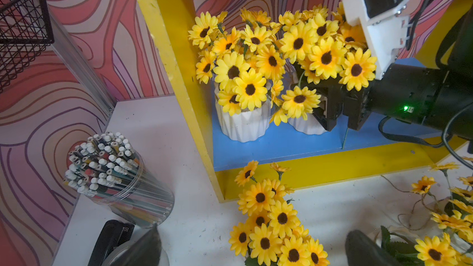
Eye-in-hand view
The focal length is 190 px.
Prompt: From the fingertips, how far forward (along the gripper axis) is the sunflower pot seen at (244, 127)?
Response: About 19.6 cm.

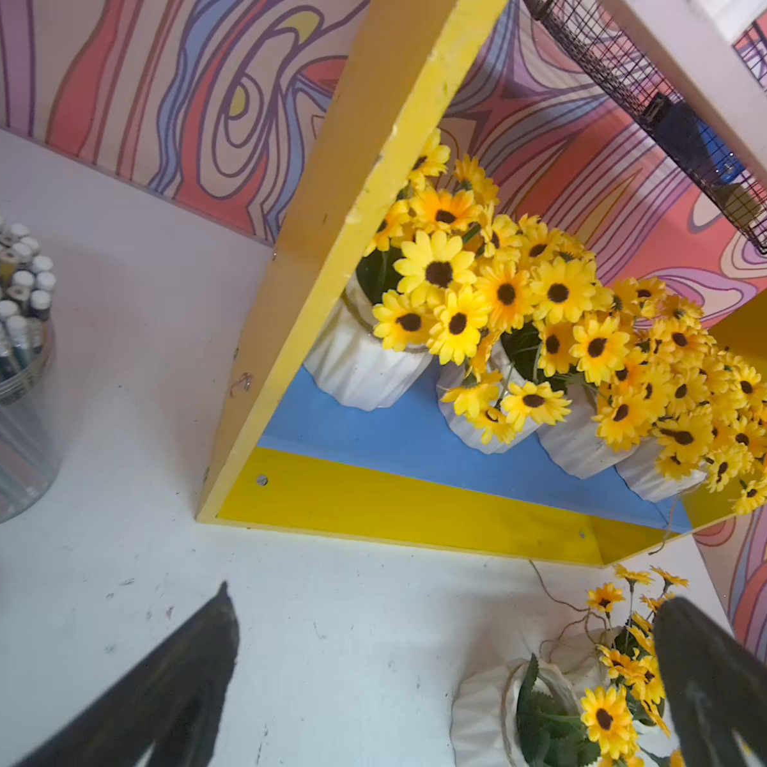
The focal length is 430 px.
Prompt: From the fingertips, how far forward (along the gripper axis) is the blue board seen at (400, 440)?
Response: About 20.9 cm.

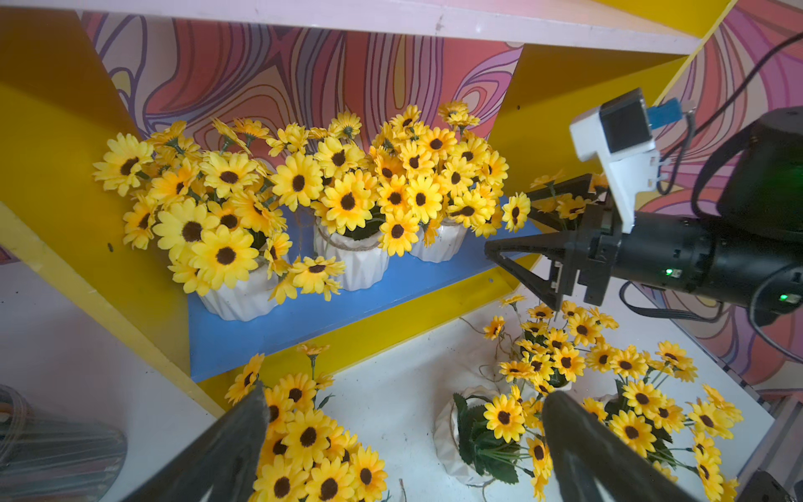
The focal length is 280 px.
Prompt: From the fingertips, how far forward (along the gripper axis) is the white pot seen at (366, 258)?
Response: About 20.0 cm.

